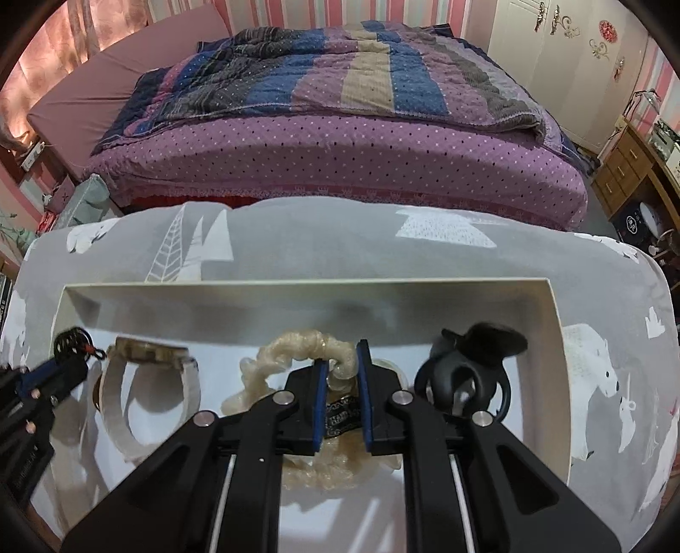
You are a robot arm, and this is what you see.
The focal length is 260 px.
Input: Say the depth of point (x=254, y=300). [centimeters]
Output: The depth is 11.7 cm.
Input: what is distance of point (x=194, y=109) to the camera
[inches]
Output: About 28.1 in.
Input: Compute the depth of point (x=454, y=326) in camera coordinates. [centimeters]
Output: Around 12.7 cm.
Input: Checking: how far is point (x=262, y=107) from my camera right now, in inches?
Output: That's 26.7 in.
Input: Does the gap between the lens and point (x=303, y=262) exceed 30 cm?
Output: no
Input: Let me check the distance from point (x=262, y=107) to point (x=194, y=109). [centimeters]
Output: Around 31.2 cm, point to point.
